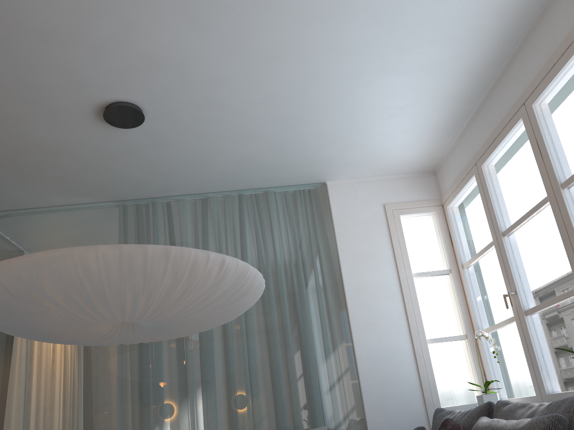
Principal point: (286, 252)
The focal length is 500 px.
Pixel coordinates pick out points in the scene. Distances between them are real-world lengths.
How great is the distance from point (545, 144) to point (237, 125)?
6.04ft

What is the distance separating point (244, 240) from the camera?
13.1 ft

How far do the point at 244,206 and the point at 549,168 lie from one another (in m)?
2.26

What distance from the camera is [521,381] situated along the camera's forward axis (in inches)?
1015

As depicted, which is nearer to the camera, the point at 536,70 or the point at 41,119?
the point at 536,70

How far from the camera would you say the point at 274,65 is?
2767 millimetres

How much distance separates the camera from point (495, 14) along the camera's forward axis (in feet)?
8.55

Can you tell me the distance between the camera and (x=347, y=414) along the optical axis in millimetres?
3565

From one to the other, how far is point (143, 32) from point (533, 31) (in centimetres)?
208

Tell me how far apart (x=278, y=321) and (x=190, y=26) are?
2154 mm

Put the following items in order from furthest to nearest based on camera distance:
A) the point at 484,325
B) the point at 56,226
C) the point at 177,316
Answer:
the point at 484,325, the point at 56,226, the point at 177,316

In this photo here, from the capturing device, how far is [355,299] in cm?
386

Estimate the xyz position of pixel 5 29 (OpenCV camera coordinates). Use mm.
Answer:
(-1313, -1042, 2316)

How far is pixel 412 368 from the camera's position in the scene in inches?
146

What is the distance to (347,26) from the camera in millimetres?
2557

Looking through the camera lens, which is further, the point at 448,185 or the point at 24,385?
the point at 448,185

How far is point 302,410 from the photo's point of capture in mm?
3560

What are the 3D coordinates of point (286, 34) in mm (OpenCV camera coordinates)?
(-4, -1126, 2560)

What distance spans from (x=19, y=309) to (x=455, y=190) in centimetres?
312

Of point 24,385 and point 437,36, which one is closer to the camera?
point 437,36

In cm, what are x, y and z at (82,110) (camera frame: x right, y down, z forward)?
(-121, -84, 293)

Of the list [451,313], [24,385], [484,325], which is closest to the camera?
[24,385]

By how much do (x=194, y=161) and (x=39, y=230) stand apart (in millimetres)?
1413
